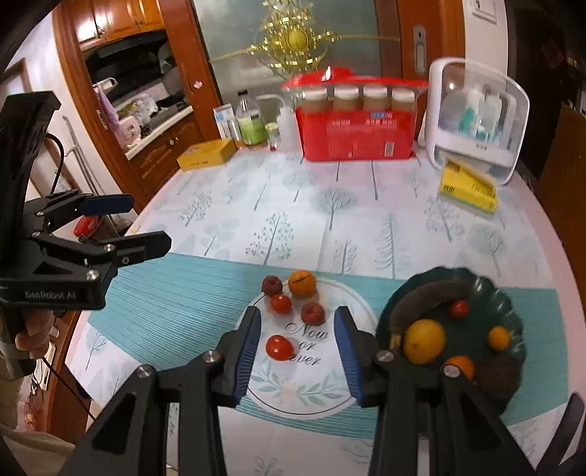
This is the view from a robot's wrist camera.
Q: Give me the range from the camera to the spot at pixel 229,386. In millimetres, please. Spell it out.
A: Sixty-four millimetres.
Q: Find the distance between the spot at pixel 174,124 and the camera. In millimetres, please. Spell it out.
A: One thousand four hundred thirty-eight millimetres.
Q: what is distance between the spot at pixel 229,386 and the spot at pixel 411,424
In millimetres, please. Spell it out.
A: Fifty-nine millimetres.
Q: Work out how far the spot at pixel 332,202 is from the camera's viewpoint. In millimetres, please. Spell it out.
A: Four hundred fifty-six millimetres.
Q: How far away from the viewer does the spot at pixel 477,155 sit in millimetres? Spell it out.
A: Three hundred eighty-three millimetres.
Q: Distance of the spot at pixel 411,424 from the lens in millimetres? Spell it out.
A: Forty-two millimetres.
